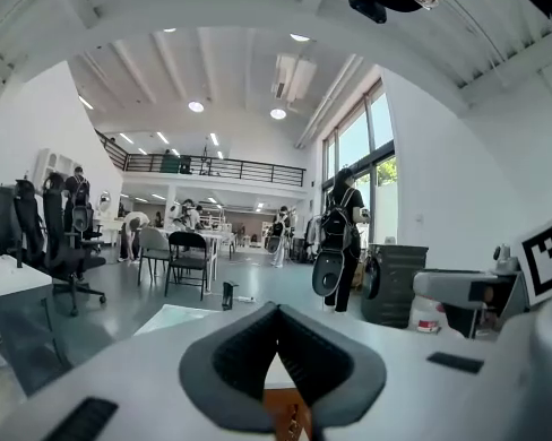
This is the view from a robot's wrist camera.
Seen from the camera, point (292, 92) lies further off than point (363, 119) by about 0.8 meters.
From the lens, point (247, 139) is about 6.0 meters away.
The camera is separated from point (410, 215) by 2.0 meters.
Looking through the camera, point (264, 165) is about 6.0 meters away.
